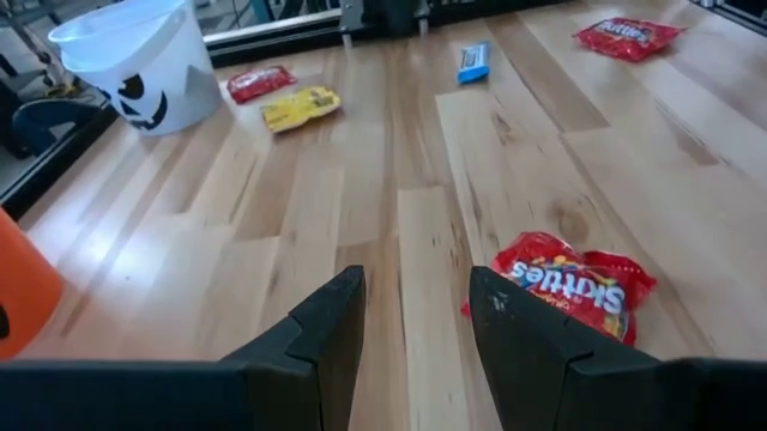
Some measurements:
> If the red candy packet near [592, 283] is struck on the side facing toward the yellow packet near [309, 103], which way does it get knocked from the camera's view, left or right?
Right
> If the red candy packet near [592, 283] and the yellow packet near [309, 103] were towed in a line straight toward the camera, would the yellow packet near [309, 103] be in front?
No
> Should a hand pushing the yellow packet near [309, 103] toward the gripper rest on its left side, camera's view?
Yes
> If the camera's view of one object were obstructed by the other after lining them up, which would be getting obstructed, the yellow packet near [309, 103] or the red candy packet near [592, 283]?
The yellow packet
